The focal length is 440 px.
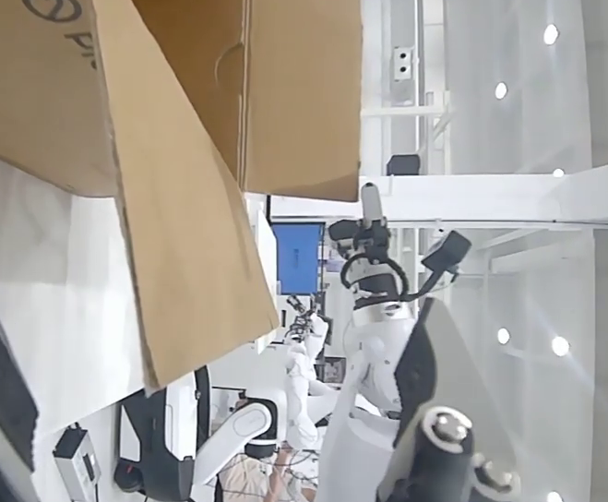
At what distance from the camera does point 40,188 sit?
0.33m

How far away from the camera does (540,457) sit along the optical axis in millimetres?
5934

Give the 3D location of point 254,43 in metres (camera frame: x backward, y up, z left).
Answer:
(-0.422, 0.194, 0.047)

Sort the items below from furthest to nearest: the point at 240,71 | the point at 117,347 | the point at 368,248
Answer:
1. the point at 368,248
2. the point at 117,347
3. the point at 240,71

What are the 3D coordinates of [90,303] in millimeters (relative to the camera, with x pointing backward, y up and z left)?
(-429, -54, 221)

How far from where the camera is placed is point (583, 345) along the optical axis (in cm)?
549.6

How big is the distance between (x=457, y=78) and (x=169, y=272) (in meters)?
6.78

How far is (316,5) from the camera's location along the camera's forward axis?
447 millimetres

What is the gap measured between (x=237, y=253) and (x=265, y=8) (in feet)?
1.00

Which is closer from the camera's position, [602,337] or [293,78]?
[293,78]

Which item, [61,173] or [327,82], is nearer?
[61,173]

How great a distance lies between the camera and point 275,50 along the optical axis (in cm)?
42.8

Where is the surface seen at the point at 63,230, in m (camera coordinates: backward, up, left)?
(-0.372, 0.021, 0.219)

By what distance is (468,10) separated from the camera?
244.25 inches

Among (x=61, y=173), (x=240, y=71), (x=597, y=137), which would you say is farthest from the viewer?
(x=597, y=137)

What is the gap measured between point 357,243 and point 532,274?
20.583 feet

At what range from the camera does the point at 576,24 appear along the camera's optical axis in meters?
5.07

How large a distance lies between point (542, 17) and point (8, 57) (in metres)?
6.43

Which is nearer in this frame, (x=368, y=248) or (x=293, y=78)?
(x=293, y=78)

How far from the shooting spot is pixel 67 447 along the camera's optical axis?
4.666ft

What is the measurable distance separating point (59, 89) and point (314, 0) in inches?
13.22

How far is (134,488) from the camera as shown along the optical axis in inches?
71.25

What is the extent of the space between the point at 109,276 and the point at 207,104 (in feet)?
0.72
